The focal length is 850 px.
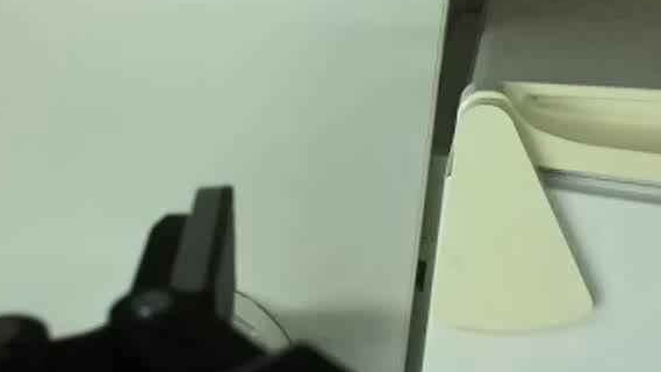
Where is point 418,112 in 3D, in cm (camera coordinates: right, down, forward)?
(5.7, -4.8, 54.9)

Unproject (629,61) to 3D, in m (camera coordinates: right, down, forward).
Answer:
(0.161, -0.068, 0.461)

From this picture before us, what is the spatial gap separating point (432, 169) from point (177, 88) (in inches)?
7.19

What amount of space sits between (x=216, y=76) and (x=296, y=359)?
1.603 feet

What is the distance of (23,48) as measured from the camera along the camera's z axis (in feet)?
1.963

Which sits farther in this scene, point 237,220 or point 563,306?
point 237,220

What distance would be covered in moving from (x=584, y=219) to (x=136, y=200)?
13.43 inches

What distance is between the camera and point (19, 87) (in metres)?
0.611

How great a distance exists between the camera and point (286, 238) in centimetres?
60.3

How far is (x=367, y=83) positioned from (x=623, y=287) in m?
0.215

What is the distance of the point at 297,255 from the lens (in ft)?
1.984

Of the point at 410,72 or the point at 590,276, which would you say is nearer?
the point at 590,276

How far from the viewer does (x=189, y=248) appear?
134 mm

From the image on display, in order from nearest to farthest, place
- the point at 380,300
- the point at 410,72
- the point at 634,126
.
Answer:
the point at 634,126 → the point at 410,72 → the point at 380,300

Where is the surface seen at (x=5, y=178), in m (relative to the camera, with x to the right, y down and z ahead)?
(-0.247, -0.006, 0.641)

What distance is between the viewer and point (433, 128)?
0.567m

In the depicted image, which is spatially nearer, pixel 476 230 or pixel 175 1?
pixel 476 230

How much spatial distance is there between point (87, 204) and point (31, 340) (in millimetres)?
545

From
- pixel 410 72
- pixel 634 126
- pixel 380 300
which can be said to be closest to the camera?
pixel 634 126

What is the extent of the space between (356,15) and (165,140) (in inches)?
6.49

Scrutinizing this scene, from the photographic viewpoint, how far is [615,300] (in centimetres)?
40.9

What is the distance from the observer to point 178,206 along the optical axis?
0.614 meters

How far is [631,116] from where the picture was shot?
398mm
